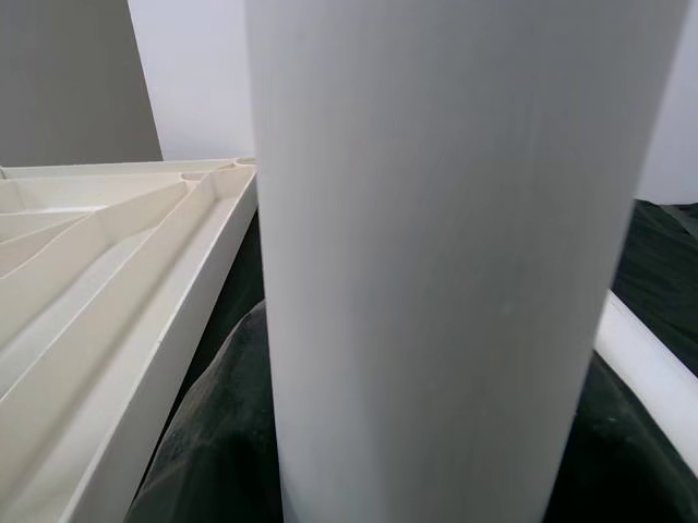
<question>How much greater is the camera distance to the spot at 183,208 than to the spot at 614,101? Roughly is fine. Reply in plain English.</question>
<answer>How much farther the spot at 183,208 is than the spot at 614,101 from the camera: 29 cm.</answer>
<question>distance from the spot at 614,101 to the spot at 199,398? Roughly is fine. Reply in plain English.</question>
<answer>The segment joining the spot at 614,101 and the spot at 199,398 has a length of 6 cm.</answer>
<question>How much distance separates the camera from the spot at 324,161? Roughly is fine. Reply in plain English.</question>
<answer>The spot at 324,161 has a depth from the camera of 5 cm.</answer>
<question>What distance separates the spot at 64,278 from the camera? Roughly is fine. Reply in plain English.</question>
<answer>The distance from the camera to the spot at 64,278 is 28 cm.</answer>
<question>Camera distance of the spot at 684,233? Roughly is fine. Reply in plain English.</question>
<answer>The camera sees the spot at 684,233 at a depth of 35 cm.</answer>
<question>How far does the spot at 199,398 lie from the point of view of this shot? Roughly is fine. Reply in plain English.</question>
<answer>The range from the camera to the spot at 199,398 is 6 cm.</answer>
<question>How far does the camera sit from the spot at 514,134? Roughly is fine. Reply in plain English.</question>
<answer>The spot at 514,134 sits 5 cm from the camera.</answer>
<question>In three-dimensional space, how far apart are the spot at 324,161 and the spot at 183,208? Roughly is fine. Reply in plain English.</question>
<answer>In the real scene, the spot at 324,161 and the spot at 183,208 are separated by 31 cm, point to point.</answer>
